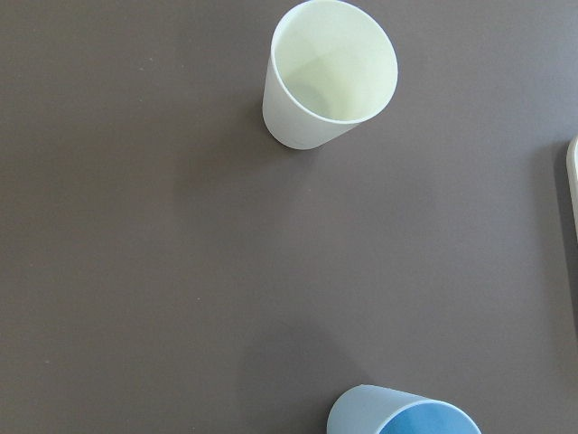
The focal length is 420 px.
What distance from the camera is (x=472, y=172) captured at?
0.352 metres

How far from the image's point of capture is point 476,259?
34.1 cm

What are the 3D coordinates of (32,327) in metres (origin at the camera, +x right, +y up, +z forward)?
(-0.156, -0.066, 0.255)

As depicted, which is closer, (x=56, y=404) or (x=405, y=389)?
(x=56, y=404)

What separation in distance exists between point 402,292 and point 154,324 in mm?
180

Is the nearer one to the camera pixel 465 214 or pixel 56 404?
pixel 56 404

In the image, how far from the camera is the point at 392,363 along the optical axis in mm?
310

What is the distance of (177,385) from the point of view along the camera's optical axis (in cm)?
27.1

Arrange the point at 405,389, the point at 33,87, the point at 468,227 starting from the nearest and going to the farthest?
the point at 33,87 < the point at 405,389 < the point at 468,227

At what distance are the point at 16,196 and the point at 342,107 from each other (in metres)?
0.226

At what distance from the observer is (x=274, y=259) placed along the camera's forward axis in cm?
29.9

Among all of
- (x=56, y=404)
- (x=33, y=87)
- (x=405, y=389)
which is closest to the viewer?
(x=56, y=404)

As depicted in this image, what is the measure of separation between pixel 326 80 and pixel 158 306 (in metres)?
0.199

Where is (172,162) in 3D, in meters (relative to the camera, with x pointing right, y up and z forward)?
(-0.081, 0.040, 0.291)

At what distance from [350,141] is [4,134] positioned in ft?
0.782

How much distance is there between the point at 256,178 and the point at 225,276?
73mm

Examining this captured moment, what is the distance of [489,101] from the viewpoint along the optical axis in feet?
1.206

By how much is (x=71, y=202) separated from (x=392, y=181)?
23.1 centimetres

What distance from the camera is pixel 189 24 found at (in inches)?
12.16

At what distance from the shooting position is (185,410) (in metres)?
0.270

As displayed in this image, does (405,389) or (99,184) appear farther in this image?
(405,389)

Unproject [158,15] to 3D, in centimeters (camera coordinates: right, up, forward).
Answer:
(-9.5, 14.7, 30.4)

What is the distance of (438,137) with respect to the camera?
0.349 meters
